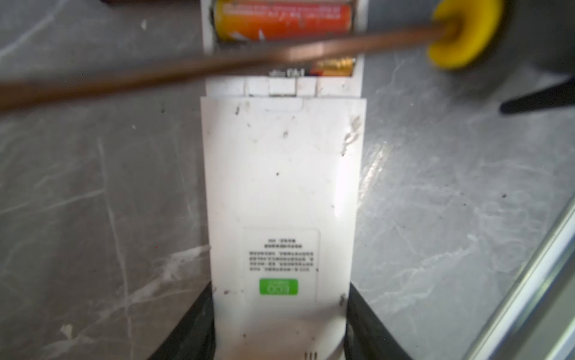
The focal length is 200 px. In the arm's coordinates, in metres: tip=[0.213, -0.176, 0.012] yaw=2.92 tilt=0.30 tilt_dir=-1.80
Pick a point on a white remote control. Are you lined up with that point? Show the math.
White remote control: pixel (280, 187)
Spot straight below the gripper: (278, 293)
Gap right in the image ≈ 0.001 m
Gap up in the image ≈ 0.051 m
Image right, in the arm's axes = (cos(yaw), sin(yaw)) = (cos(2.92), sin(2.92)) = (-0.976, 0.220)
Image up, in the arm's axes = (-sin(yaw), cos(yaw)) = (-0.220, -0.976)
Move = gap right × image right + gap up × image up = 0.001 × (-0.976, 0.220) + 0.051 × (-0.220, -0.976) = (-0.012, -0.050) m
Goal = tip + move = (0.213, -0.176) + (-0.012, -0.050) = (0.201, -0.226) m
Distance to move = √((-0.012)² + (-0.050)²) = 0.051 m
Lined up (within 0.02 m)? 0.051 ≥ 0.02, so no
